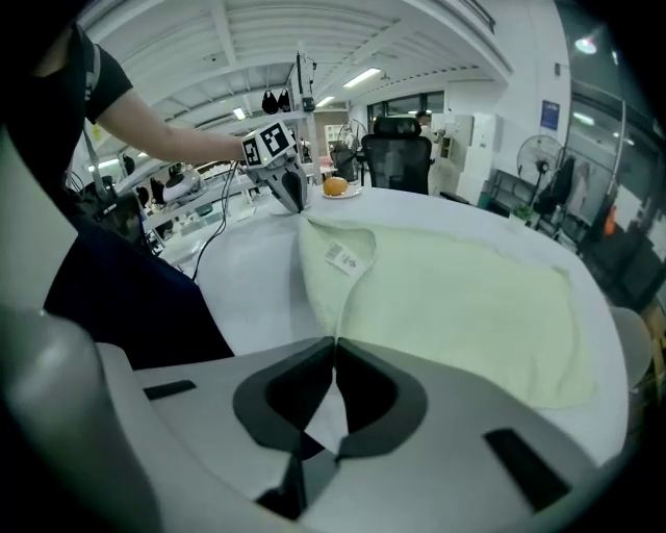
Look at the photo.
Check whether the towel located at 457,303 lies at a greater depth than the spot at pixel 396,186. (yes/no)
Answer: No.
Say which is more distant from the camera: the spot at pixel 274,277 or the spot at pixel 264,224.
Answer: spot at pixel 264,224
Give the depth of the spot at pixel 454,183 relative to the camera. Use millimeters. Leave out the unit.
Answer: 2389
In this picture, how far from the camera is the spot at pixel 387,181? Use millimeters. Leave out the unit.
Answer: 1042
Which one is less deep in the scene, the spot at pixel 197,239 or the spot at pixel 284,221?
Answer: spot at pixel 284,221
